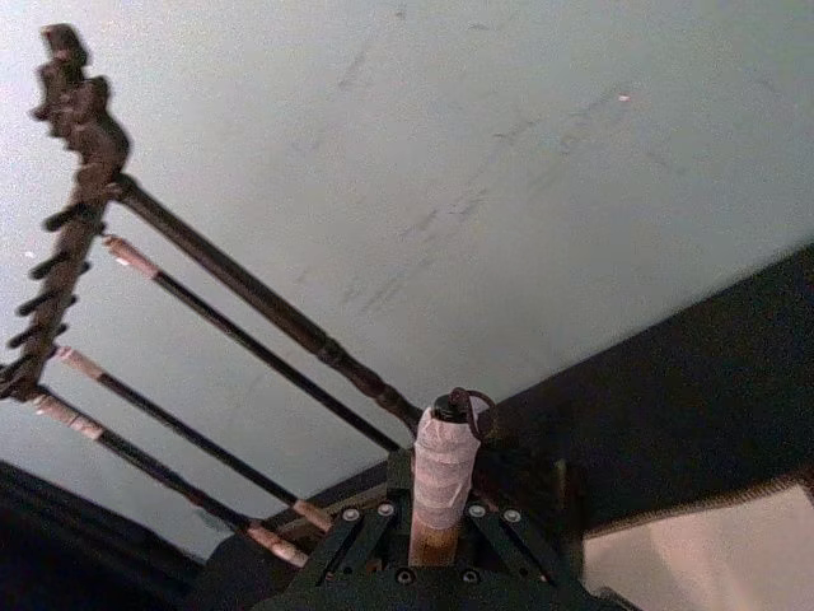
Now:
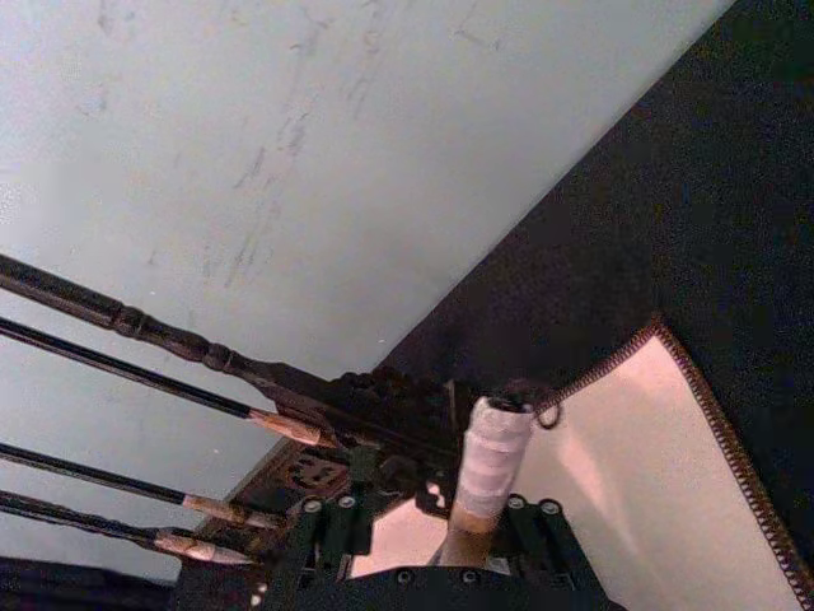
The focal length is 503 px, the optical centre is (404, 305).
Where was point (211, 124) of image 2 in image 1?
[400, 180]
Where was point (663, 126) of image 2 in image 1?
out of view
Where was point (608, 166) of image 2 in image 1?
[761, 300]
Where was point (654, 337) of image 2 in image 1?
[797, 486]
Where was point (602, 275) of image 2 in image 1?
[740, 405]
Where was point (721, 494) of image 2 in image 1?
out of view
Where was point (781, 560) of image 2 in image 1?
out of view
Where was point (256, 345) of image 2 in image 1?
hidden
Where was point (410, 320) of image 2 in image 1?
[514, 385]
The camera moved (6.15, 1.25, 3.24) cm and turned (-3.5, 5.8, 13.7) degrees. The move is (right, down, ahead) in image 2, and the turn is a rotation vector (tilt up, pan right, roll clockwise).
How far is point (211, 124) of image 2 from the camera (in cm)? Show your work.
Same point in image 1: (400, 180)
Lens distortion: small
Corrected for the turn = (400, 180) rotated by (3.5, -5.8, -13.7) degrees = (315, 157)
Parallax in x = 315 - 211 = 104 px
Pixels from centre = 315 - 404 = -89 px
Depth = (focal length * move right - pixels from centre * move ahead) / parallax = (503 * 6.15 - (-89) * 3.24) / 104 = (3093.45 - (-288.36)) / 104 = 3381.81 / 104 = 32.5 cm
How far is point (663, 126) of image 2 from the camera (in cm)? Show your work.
Same point in image 1: out of view, so can't triangulate
Depth ≈ 27.7 cm
